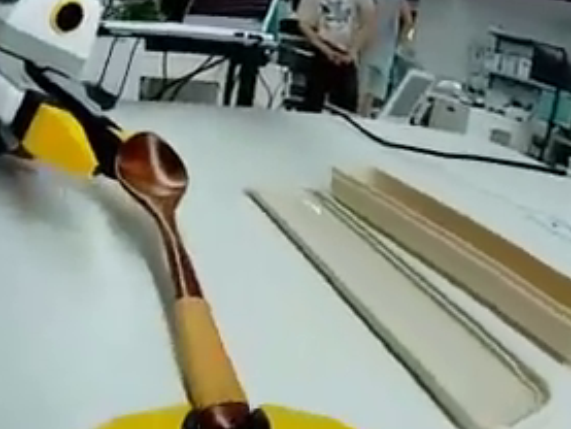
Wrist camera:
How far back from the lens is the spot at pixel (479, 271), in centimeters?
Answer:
23.6
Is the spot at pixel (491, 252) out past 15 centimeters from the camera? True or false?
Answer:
True
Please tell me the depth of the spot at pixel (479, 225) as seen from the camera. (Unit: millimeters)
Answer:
286
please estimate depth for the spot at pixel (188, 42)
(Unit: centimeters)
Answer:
62.6
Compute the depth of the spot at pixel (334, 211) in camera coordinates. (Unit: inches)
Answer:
12.4
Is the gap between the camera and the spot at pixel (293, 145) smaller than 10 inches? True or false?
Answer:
False
